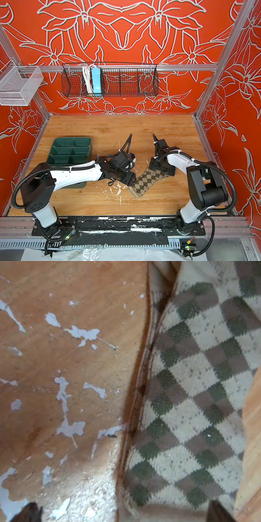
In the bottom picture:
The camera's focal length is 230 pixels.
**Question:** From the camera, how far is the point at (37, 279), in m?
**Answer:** The depth is 0.132 m.

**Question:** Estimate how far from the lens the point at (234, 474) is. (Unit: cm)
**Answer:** Maybe 16.5 cm.

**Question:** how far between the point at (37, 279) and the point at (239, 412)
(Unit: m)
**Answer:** Estimated: 0.159 m.

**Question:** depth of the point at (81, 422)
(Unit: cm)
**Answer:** Approximately 14.4 cm.

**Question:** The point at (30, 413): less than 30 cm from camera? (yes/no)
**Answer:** Yes.

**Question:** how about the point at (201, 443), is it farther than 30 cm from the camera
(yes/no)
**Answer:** No.

